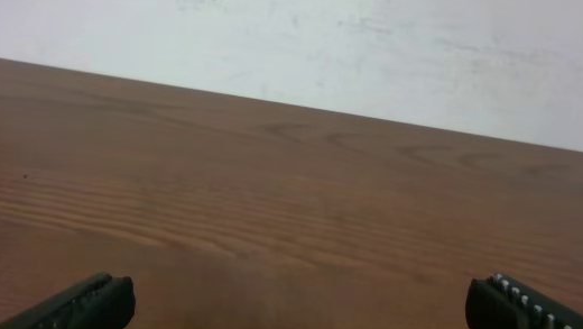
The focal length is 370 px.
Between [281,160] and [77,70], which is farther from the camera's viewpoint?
[77,70]

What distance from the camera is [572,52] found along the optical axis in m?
0.55

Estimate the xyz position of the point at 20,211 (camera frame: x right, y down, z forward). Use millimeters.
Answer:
(-243, 42, 331)

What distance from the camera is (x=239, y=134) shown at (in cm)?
50.8

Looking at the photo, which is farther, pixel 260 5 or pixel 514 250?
pixel 260 5

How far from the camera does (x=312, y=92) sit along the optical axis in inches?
23.80

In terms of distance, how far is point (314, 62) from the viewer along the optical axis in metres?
0.58

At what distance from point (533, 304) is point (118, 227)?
0.33 m

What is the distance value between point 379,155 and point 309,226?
0.19m

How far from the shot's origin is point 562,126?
0.61m

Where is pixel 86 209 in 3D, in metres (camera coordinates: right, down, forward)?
(-0.191, 0.042, 0.345)

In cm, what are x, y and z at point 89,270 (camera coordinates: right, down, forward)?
(-15.9, 8.3, 28.9)

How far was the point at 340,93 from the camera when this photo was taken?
0.60 meters

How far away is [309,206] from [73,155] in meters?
0.27

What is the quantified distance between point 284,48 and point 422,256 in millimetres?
375

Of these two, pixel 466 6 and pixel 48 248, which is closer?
pixel 48 248

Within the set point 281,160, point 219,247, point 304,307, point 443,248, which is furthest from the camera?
point 281,160

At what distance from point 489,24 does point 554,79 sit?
0.15 m

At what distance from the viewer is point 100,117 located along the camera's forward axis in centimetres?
49.2

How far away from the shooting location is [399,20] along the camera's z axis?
1.771ft

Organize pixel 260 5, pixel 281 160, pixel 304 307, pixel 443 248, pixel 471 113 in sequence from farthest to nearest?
pixel 471 113, pixel 260 5, pixel 281 160, pixel 443 248, pixel 304 307

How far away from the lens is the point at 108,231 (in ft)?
1.06

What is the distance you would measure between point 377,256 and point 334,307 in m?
0.08
